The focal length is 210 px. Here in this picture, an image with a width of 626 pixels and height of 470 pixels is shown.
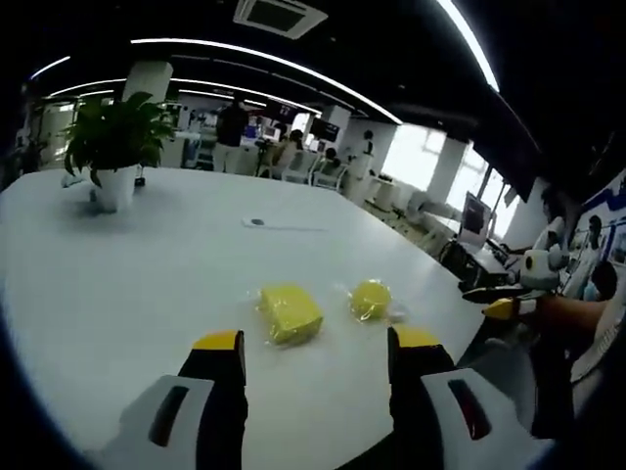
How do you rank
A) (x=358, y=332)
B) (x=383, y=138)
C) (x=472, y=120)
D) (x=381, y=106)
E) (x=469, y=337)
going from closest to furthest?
(x=358, y=332) < (x=469, y=337) < (x=472, y=120) < (x=381, y=106) < (x=383, y=138)

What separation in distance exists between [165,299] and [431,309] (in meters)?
0.595

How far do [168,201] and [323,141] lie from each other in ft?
12.098

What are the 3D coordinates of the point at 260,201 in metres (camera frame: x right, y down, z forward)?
(-0.220, -0.135, 0.788)

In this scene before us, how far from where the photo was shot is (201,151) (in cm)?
256.3

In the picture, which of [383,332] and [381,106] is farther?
[381,106]

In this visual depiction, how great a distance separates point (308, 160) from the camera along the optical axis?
2.837 meters

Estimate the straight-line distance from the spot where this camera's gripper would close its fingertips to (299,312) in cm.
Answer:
18.3

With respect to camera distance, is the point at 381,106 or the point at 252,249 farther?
the point at 381,106

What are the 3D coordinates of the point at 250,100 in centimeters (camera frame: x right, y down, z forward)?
(-195.5, -401.2, 498.5)

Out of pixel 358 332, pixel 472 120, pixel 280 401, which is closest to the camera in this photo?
pixel 280 401

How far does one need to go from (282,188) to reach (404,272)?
73.2 cm

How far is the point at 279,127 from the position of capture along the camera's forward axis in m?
3.290

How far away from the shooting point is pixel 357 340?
1.062ft

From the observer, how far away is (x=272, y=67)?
373.6cm

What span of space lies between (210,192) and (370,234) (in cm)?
65.9

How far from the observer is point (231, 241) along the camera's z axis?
47.6cm

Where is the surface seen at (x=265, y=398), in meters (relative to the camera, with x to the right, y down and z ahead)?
(-0.062, 0.197, 0.189)

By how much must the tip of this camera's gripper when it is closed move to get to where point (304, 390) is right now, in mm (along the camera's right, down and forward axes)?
(-13, 151, 91)

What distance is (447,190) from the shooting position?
4185 mm

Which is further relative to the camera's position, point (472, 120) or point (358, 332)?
point (472, 120)

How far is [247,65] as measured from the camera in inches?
142.45

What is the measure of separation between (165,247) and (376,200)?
4.787m

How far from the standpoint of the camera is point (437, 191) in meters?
4.371

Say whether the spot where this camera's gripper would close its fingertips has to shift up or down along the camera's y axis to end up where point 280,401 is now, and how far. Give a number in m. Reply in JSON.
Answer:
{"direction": "down", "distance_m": 0.152}

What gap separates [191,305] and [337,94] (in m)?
6.242

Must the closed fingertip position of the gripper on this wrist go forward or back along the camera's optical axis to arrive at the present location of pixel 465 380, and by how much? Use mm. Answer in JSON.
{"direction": "back", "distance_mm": 82}
